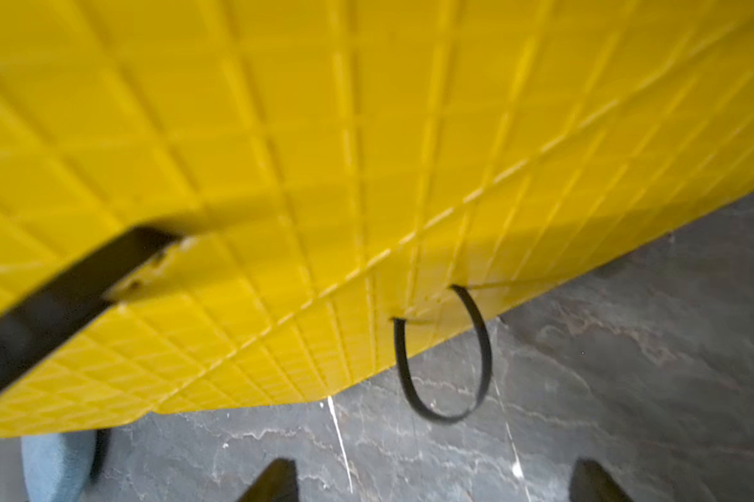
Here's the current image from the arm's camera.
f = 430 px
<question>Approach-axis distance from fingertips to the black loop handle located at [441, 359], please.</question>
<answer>6.1 centimetres</answer>
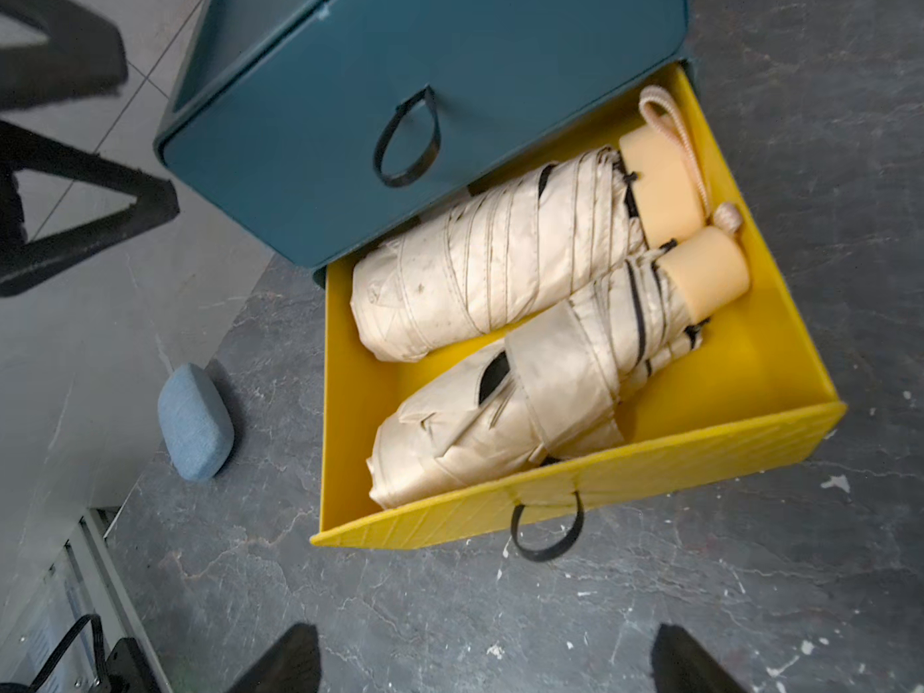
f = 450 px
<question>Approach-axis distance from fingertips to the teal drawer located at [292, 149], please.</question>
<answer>12.7 centimetres</answer>
